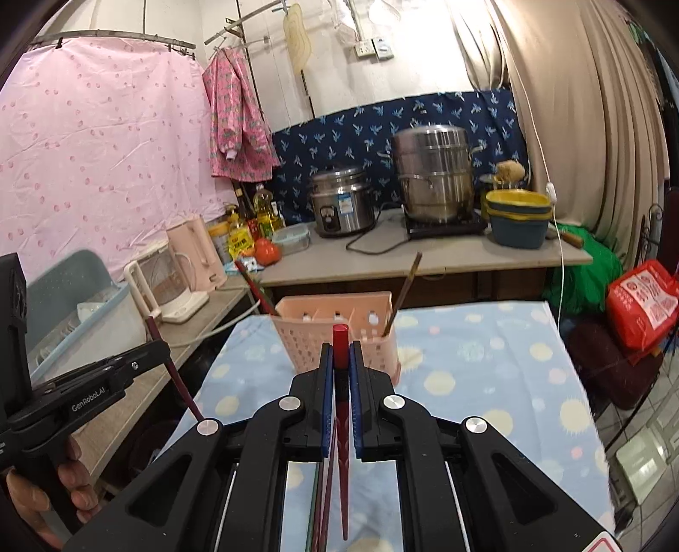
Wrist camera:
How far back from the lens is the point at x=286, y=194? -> 135.1 centimetres
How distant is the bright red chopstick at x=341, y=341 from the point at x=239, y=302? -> 76.8 centimetres
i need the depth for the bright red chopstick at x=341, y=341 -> 10.8 centimetres
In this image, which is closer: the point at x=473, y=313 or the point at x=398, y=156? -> the point at x=473, y=313
